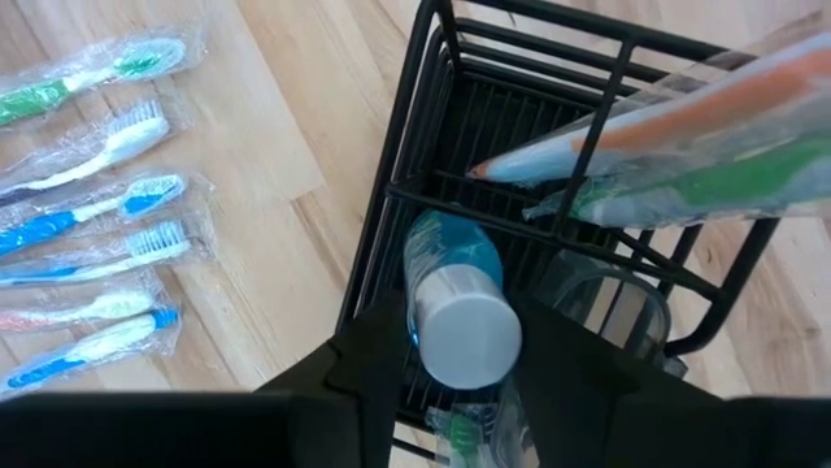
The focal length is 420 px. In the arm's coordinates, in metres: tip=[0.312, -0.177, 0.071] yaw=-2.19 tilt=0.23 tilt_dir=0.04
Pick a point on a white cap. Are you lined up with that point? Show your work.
White cap: pixel (469, 329)
Going straight down, the gripper lands at: (456, 307)
Offset right in the image ≈ 0.003 m
Offset up in the image ≈ 0.004 m
Image right, in the arm's axes = (cos(yaw), sin(yaw)) = (cos(-2.19), sin(-2.19)) = (-0.580, -0.814)
Image up, in the arm's axes = (-sin(yaw), cos(yaw)) = (0.814, -0.580)
Move = offset right * image right + offset up * image up = 0.003 * (-0.580, -0.814) + 0.004 * (0.814, -0.580) = (0.002, -0.005) m
Goal = tip + move = (0.312, -0.177) + (0.002, -0.005) = (0.314, -0.182) m
Distance to move = sqrt(0.002^2 + (-0.005)^2) = 0.005 m
Lined up (within 0.02 m)? 0.005 < 0.02, so yes
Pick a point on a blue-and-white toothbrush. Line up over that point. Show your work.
Blue-and-white toothbrush: pixel (108, 345)
Going straight down, the gripper lands at: (456, 307)
Offset right in the image ≈ -0.188 m
Offset up in the image ≈ -0.060 m
Image right, in the arm's axes = (cos(yaw), sin(yaw)) = (cos(-2.19), sin(-2.19)) = (-0.580, -0.814)
Image up, in the arm's axes = (-sin(yaw), cos(yaw)) = (0.814, -0.580)
Move = offset right * image right + offset up * image up = -0.188 * (-0.580, -0.814) + (-0.060) * (0.814, -0.580) = (0.060, 0.188) m
Goal = tip + move = (0.312, -0.177) + (0.060, 0.188) = (0.372, 0.011) m
Distance to move = sqrt(0.060^2 + 0.188^2) = 0.197 m
Lined up before moving (within 0.02 m)? 0.197 >= 0.02, so no
